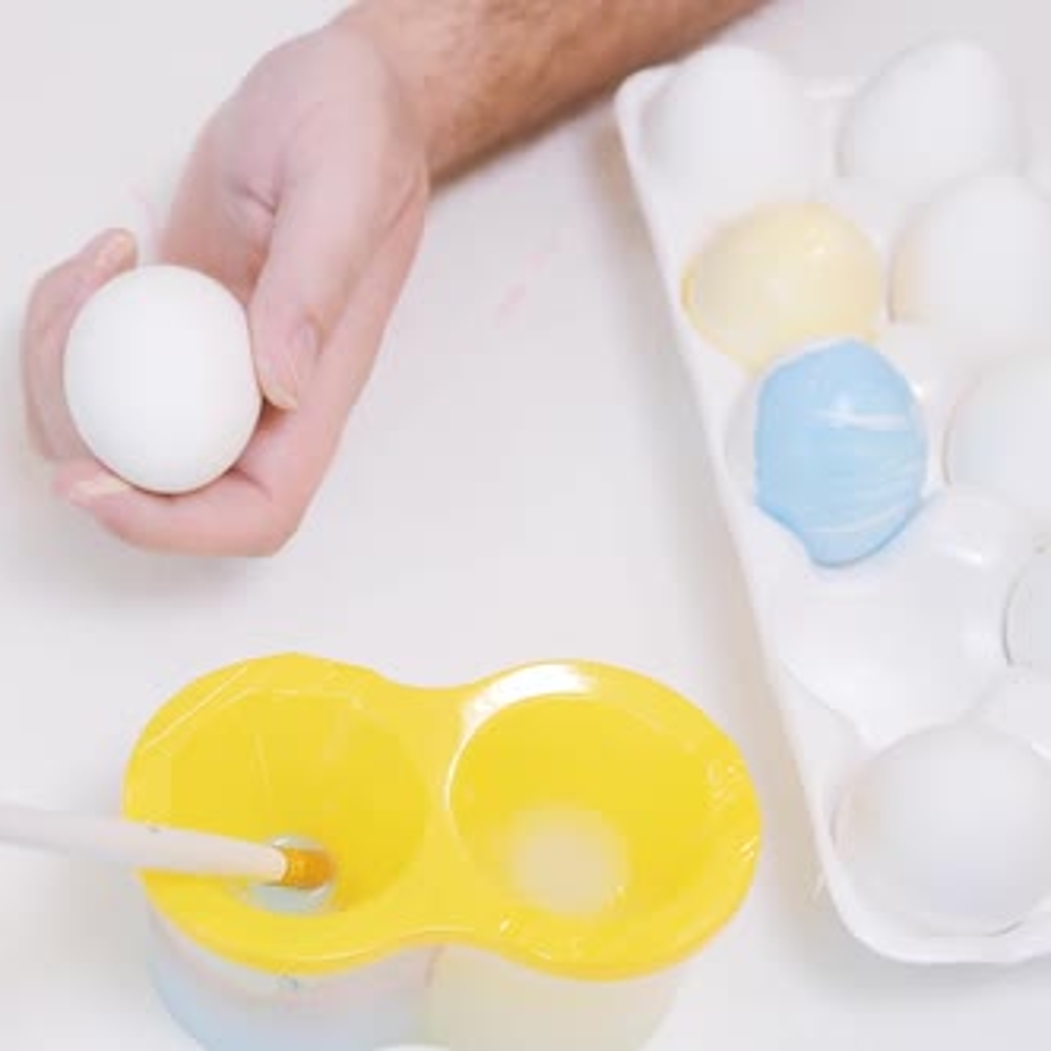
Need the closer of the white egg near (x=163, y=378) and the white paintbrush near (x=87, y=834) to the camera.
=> The white paintbrush.
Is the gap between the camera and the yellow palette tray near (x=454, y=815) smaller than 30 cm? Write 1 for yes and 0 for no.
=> 0
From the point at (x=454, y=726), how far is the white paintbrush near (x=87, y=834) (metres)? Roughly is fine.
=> 0.11 m.
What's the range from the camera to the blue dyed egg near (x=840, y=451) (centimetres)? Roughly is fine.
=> 77 cm.
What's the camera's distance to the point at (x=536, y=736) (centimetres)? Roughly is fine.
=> 73 cm.
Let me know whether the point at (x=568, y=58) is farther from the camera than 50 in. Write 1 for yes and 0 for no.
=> 0
